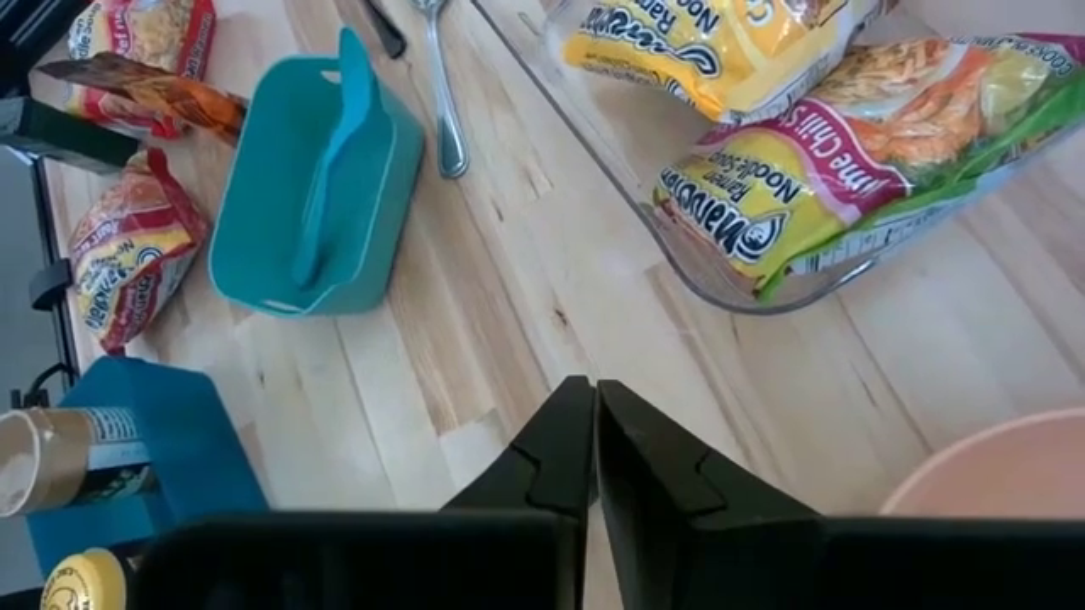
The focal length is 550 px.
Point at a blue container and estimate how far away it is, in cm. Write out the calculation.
Pixel: (295, 110)
Endpoints: (234, 165), (406, 212)
Apparent span = √((406 - 234)² + (212 - 165)²) = 178 px
Actual span ≈ 11.3 cm
Depth = focal length × actual span / apparent span = 550 × 11.3 / 178 = 34.9 cm
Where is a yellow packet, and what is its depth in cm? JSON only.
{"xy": [736, 53], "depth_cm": 20.7}
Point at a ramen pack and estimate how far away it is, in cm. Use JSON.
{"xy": [804, 188], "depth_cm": 18.5}
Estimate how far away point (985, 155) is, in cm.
15.7
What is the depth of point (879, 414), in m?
0.244
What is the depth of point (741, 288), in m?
0.185
